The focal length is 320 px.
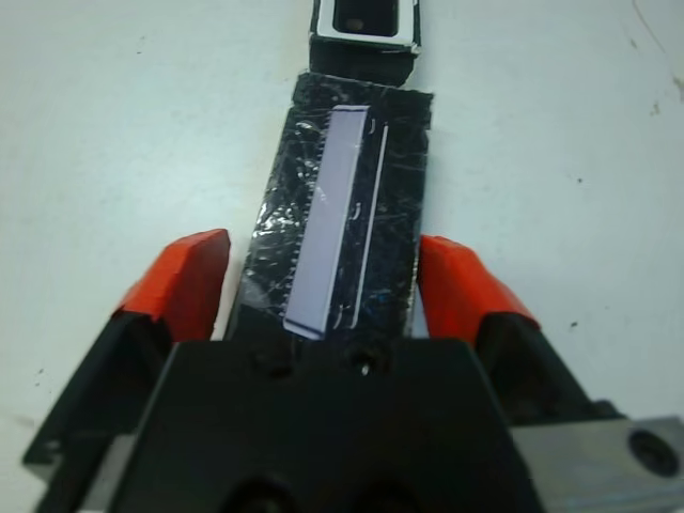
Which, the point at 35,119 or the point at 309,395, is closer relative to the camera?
the point at 309,395

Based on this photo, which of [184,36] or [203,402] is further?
[184,36]

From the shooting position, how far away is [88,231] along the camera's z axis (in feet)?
0.412

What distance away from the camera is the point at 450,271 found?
9.3cm

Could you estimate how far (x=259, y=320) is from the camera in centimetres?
10.1

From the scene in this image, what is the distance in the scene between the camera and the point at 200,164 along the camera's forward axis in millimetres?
139

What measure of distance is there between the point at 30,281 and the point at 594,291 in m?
0.222

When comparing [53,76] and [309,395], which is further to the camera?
[53,76]

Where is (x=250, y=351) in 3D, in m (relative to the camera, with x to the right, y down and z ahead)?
(-0.013, 0.014, 0.057)

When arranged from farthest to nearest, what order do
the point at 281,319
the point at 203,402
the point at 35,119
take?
the point at 35,119, the point at 281,319, the point at 203,402

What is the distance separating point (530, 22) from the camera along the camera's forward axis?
0.183 m

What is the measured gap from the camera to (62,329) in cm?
11.4

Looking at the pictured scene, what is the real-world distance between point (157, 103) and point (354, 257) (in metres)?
0.120

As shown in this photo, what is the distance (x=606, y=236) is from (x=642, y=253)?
0.69 inches

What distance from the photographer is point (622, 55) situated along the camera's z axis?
18.0 centimetres

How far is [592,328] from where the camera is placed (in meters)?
0.126

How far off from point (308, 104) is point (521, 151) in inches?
4.06

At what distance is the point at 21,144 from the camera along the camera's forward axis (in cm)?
13.6

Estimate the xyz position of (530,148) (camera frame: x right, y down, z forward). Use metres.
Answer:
(0.099, -0.058, 0.153)

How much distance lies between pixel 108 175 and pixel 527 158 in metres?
0.187

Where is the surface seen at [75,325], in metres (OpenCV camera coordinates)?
(-0.089, 0.020, 0.115)

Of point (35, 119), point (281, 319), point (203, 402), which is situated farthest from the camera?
point (35, 119)

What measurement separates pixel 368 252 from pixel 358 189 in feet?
0.079
